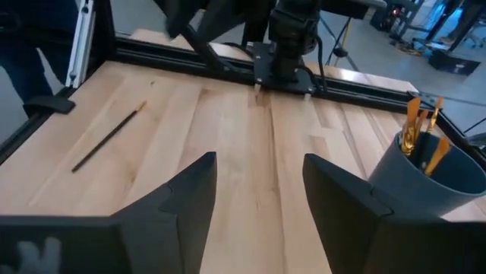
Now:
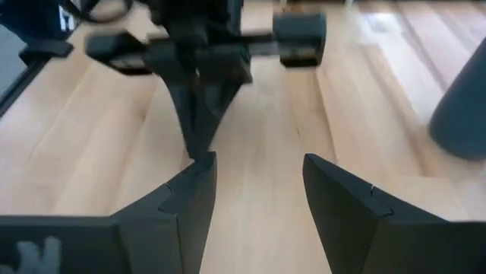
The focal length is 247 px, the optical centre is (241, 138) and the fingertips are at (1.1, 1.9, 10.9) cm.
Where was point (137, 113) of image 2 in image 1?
[128, 173]
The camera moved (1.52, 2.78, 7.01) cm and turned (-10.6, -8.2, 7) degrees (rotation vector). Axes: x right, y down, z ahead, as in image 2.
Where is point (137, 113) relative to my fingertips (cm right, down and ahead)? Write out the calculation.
Same point in image 1: (128, 173)
Lens distortion: small
Corrected for the turn = (128, 173) rotated by (10.6, 8.2, -7) degrees = (172, 137)
Disparity in x = 172 - 137 = 35 px
Pixels from centre = 172 - 241 = -69 px
Depth = (focal length · move right - pixels from centre · move ahead) / disparity = (247 · 1.52 - (-69) · 7.01) / 35 = (375.44 - (-483.69)) / 35 = 859.13 / 35 = 24.5 cm
Right of the camera = (x - centre x) · depth / focal length = (137 - 241) · 24.5 / 247 = -10.3 cm
Down from the camera = (y - centre y) · depth / focal length = (113 - 138) · 24.5 / 247 = -2.5 cm
Offset = (right, down, depth) - fingertips = (-10.3, -2.5, 24.5) - (1.1, 1.9, 10.9) = (-11.4, -4.4, 13.6) cm
If I closed now, would that point be between the fingertips? no
